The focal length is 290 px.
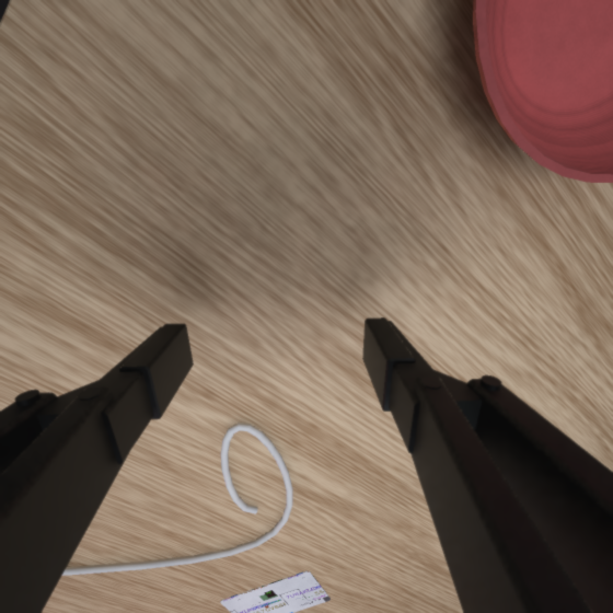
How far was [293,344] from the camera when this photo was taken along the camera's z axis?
0.167m

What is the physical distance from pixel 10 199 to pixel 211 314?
9.8 centimetres

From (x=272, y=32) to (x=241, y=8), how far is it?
0.013 m

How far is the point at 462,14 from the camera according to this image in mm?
116

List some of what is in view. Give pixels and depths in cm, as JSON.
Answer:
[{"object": "card", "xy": [279, 596], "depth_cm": 26.3}]

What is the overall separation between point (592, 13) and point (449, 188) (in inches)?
3.07

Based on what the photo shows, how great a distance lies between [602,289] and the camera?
16.9 centimetres

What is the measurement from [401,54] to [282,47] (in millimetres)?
48

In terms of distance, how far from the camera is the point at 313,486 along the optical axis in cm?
21.3

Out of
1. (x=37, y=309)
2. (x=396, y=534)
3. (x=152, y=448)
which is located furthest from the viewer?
(x=396, y=534)

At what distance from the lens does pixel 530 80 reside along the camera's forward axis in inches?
4.84

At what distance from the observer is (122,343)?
15.9 cm

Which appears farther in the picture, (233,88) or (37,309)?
(37,309)

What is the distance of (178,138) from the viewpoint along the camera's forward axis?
0.125 m

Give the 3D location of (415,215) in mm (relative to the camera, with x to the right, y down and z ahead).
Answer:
(54, -45, 145)

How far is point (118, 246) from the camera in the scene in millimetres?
140

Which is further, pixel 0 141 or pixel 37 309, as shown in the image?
pixel 37 309

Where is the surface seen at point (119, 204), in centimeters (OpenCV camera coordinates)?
(-8.4, -4.6, 13.3)
